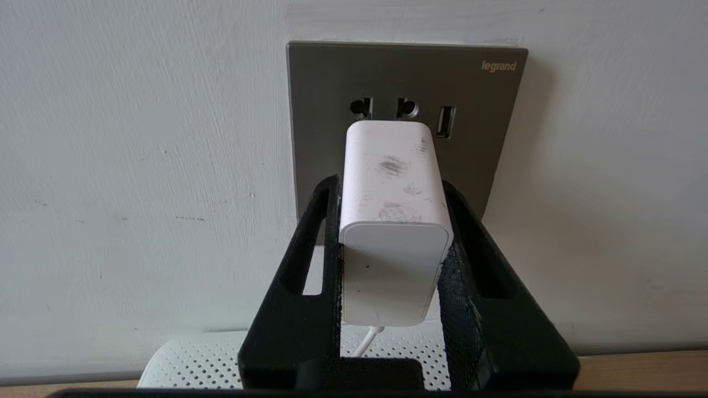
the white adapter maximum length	0.072 meters.
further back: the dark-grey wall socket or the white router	The white router.
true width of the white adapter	0.030 meters.
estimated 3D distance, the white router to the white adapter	0.165 meters.
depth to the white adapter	0.093 meters.
